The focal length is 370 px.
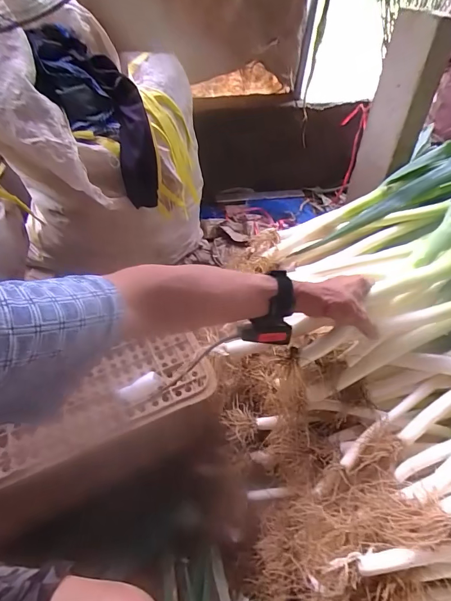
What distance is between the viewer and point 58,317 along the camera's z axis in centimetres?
28.2

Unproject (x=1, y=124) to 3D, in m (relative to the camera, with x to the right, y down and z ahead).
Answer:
(-0.408, -0.322, 0.684)

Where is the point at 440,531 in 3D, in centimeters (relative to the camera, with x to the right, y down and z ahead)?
(25.1, 27.0, 43.8)

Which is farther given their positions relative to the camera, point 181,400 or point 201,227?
point 201,227

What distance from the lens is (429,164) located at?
2.668 ft

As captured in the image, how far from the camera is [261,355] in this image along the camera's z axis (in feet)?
2.174

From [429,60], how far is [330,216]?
374 mm

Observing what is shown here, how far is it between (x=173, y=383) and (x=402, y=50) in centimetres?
88.6

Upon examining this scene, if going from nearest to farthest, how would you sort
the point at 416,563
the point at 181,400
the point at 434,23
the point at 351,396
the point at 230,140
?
the point at 416,563, the point at 351,396, the point at 181,400, the point at 434,23, the point at 230,140

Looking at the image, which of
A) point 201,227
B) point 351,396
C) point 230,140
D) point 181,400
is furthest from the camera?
point 230,140

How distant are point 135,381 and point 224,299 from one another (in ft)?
1.092

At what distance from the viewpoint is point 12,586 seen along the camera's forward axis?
383mm

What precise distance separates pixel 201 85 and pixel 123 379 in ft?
3.343

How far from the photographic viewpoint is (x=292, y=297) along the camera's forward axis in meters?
0.470

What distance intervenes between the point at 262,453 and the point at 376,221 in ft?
1.668

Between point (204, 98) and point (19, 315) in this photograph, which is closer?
point (19, 315)

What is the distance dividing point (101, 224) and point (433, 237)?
712 mm

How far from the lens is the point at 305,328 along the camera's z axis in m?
0.544

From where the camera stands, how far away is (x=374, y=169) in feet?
3.719

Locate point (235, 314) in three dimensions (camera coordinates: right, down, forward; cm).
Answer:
(1.2, 1.6, 43.5)

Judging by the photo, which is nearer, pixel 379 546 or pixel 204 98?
pixel 379 546

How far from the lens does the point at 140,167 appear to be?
0.813 meters

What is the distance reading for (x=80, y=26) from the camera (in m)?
0.764
